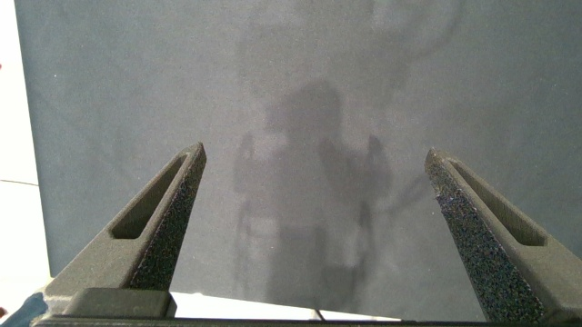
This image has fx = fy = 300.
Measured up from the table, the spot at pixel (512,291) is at 17.8 cm.
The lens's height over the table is 24.6 cm.
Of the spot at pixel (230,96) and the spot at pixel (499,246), the spot at pixel (499,246) is higher.
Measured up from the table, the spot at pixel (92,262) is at 18.5 cm.
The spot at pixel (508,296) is 17.6 cm above the table.
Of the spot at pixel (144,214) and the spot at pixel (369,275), the spot at pixel (369,275) is lower.
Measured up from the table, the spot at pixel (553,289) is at 18.5 cm.
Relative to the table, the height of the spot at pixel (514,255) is 17.5 cm.
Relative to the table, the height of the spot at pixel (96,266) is 18.7 cm.
